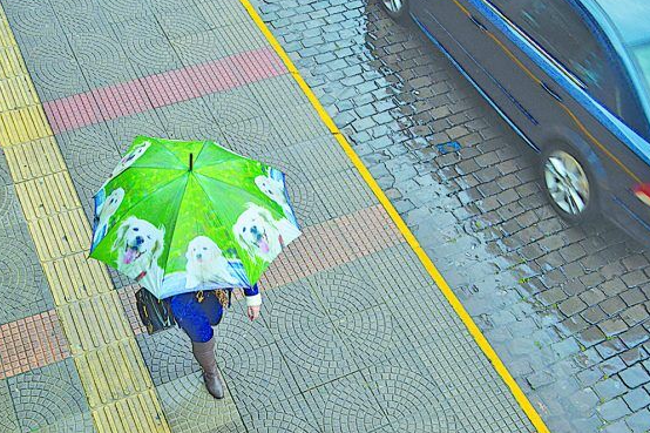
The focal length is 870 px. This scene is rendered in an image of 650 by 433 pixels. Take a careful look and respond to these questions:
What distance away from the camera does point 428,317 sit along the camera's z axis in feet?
23.2

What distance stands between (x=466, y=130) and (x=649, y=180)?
2.17m

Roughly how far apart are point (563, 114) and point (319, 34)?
315cm

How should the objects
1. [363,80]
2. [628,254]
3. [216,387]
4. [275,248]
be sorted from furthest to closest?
[363,80] > [628,254] > [216,387] > [275,248]

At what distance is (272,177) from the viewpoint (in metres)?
5.75

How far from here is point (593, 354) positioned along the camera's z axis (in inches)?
272

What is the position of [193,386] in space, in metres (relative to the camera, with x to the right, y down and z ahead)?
(-1.00, 1.29, 6.57)

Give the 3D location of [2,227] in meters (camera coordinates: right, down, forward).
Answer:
(-2.82, 0.09, 7.61)

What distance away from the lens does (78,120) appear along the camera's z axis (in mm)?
8497

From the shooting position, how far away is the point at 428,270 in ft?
24.3

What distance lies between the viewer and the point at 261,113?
28.4ft

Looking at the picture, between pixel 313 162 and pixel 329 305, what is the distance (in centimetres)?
167

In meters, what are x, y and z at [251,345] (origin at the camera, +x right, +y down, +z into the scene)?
(-0.58, 1.02, 6.85)

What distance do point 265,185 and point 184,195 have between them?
621mm

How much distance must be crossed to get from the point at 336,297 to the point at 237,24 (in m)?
3.86

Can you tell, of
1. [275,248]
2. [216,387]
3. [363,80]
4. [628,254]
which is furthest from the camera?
[363,80]

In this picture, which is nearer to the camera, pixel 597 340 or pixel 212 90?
pixel 597 340

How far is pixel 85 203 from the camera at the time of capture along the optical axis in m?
7.75

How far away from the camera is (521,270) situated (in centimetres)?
748

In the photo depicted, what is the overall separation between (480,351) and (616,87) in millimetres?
2405

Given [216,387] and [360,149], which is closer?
[216,387]

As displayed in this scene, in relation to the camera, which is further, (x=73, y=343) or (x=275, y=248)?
(x=73, y=343)

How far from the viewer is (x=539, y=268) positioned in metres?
7.50
